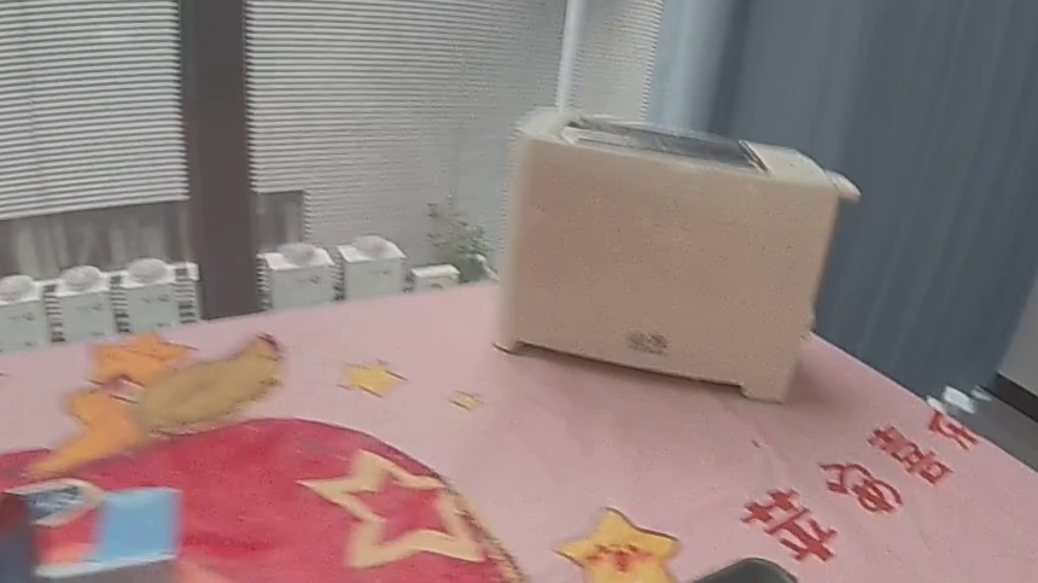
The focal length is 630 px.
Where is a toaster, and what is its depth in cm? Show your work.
Position in the image: (659, 251)
Edges: (508, 221), (820, 283)
Size in the image = sqrt((820 - 508)^2 + (283 - 221)^2) = 318 px
Actual size ≈ 21.8 cm
Depth = focal length * actual size / size in the image = 630 * 21.8 / 318 = 43.2 cm
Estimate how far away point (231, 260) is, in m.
0.681
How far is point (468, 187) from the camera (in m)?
0.900
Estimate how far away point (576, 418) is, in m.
0.406
